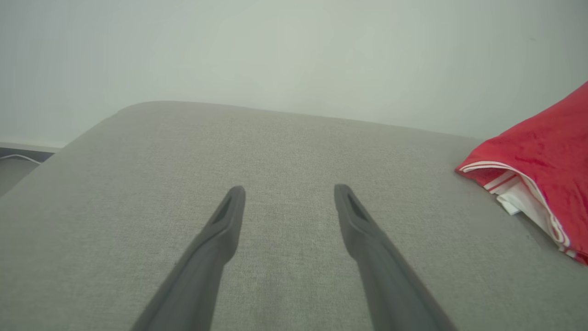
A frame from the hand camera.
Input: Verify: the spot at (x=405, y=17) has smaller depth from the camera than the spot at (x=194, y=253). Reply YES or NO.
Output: NO
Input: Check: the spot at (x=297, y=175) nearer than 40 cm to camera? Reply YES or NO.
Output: YES
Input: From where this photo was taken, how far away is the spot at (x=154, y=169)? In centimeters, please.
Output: ~26.4 cm
